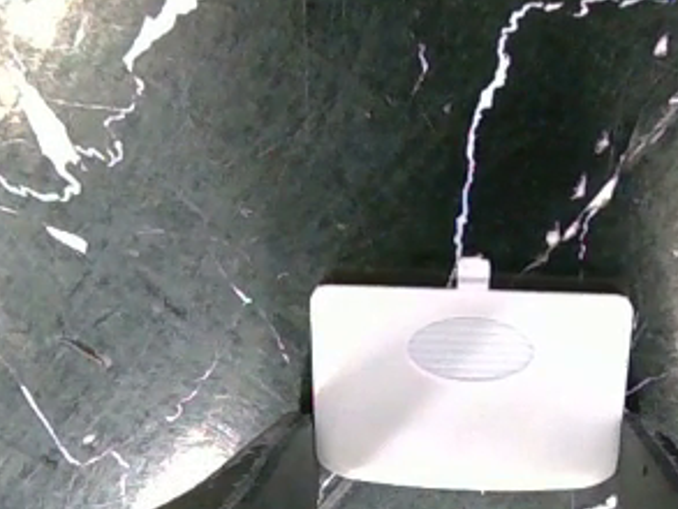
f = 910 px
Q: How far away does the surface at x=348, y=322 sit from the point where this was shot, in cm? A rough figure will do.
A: 14 cm.
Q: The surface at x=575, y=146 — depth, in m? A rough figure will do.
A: 0.13 m, roughly.
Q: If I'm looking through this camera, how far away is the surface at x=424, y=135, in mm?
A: It's 130 mm away.
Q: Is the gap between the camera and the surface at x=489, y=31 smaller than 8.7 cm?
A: no
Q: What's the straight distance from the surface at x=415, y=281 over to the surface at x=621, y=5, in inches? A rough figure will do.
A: 2 in or so.
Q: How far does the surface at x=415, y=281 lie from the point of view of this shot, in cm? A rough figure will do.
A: 14 cm, roughly.
